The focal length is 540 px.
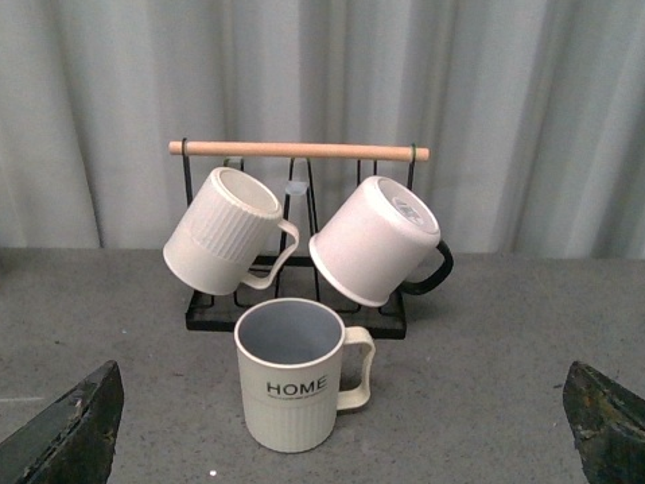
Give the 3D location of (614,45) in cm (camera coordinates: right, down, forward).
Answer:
(31.5, -21.2, 60.1)

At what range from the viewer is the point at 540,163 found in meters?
0.70

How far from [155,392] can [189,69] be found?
345 mm

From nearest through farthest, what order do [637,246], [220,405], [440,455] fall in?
1. [440,455]
2. [220,405]
3. [637,246]

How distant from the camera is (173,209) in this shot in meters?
0.67

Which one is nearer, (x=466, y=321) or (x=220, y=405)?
(x=220, y=405)

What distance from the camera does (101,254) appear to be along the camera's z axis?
2.207 feet

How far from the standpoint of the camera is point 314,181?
57.4 centimetres

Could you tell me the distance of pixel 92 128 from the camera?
0.63 m

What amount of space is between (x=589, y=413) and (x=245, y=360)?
12.28 inches

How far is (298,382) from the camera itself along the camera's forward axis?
1.239ft

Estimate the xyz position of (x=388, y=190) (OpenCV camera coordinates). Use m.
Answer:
(0.058, -0.045, 0.482)

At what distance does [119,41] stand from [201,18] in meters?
0.09

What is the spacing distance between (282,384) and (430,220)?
20.6 cm

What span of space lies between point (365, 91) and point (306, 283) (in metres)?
0.23

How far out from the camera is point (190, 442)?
423 mm

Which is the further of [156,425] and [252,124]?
[252,124]

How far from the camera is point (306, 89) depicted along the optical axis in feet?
1.97

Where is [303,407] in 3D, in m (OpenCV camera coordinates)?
(-0.014, 0.122, 0.393)

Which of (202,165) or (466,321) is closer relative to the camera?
(202,165)

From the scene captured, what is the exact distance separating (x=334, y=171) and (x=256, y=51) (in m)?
0.16

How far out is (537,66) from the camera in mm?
601

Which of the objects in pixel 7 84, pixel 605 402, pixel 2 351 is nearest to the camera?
pixel 605 402
